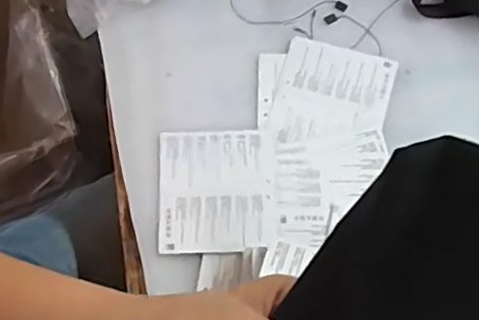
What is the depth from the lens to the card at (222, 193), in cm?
46.3
